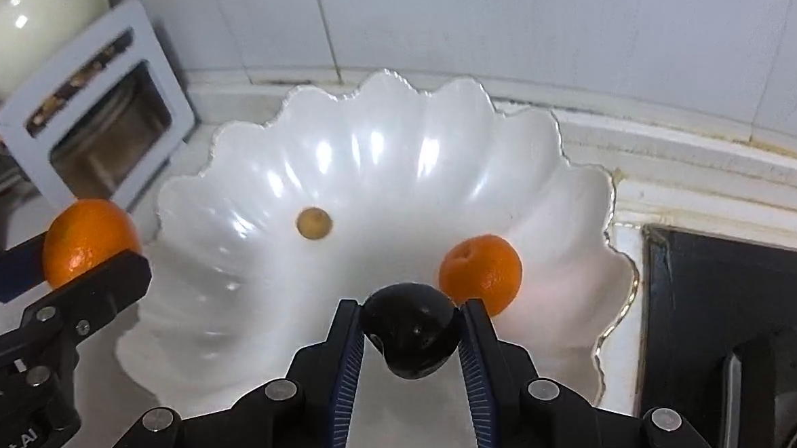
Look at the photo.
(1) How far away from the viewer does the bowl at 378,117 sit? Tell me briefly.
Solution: 30.1 cm, roughly.
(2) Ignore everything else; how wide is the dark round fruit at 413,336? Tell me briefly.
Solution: Around 2.5 cm across.
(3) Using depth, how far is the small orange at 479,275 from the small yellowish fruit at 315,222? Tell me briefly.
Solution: Just about 12.0 cm.
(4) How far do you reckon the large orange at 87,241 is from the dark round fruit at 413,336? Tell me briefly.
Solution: About 11.7 cm, straight-line.
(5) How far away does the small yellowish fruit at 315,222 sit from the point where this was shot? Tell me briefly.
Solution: 27.5 cm or so.
